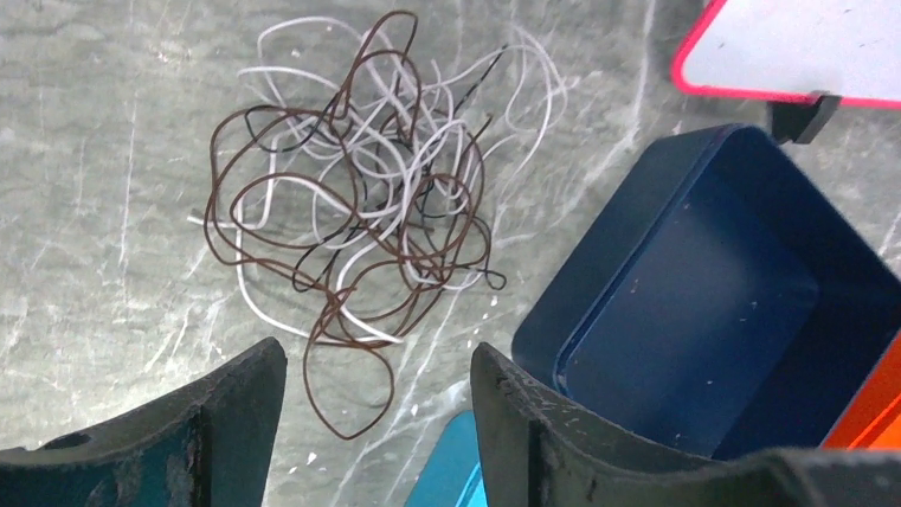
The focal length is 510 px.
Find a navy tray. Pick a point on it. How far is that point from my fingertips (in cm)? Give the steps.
Where the fingertips would meet: at (376, 347), depth ≈ 14.9 cm
Navy tray: at (710, 325), depth ≈ 35.2 cm
Forward = object depth - fingertip depth = 35.2 - 14.9 = 20.3 cm
Right of the fingertips ≈ 22.3 cm
Down from the fingertips ≈ 0.9 cm
Distance = √(forward² + right² + down²) = √(20.3² + 22.3² + 0.9²) = 30.2 cm
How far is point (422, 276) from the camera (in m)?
0.305
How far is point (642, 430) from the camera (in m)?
0.351
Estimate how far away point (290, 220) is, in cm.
28.4
